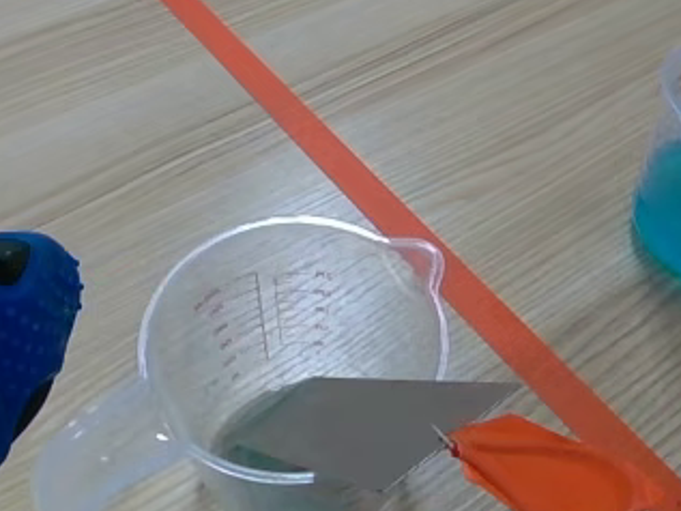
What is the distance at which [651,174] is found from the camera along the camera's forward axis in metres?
0.37

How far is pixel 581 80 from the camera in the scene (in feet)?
1.55

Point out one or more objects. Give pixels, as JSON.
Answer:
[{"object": "grey metal strip", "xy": [351, 430]}, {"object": "clear cup", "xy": [299, 389]}]

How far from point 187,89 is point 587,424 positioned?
0.903 feet

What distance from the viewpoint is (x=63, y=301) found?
109 millimetres

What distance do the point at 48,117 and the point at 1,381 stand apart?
0.38 m

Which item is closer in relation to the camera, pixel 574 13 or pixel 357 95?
pixel 357 95

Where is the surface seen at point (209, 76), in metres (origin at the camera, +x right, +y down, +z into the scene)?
(-0.074, -0.102, 0.475)

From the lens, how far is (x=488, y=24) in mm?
504

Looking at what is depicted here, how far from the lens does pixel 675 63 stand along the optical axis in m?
0.35

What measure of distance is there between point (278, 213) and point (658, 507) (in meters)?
0.21

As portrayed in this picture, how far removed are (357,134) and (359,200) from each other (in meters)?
0.05

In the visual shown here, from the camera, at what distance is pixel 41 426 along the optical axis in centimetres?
33.9

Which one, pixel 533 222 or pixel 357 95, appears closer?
pixel 533 222

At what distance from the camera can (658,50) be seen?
489 mm

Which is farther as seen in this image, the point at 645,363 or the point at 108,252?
the point at 108,252

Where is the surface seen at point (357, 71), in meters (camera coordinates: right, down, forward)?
(0.010, -0.104, 0.477)

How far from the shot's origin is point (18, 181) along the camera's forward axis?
424mm
